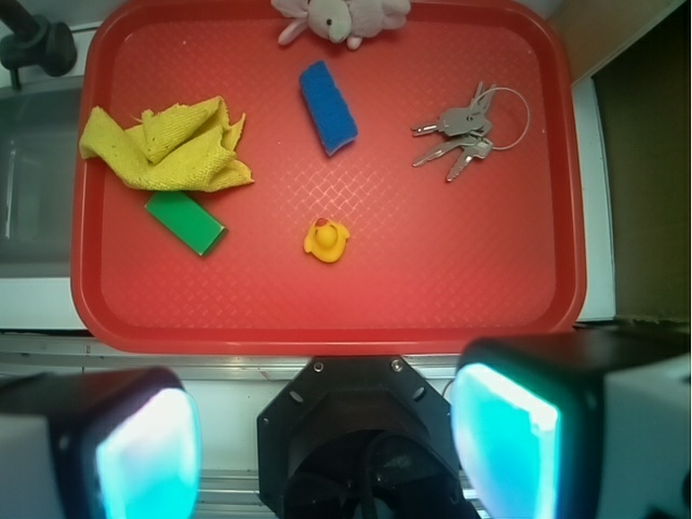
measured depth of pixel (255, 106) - 28.5 cm
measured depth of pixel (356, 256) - 27.9 cm
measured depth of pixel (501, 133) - 28.7 cm
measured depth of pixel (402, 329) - 27.6 cm
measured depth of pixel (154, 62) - 28.6 cm
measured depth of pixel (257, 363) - 27.5 cm
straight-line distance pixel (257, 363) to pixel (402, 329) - 11.5 cm
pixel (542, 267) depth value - 28.1 cm
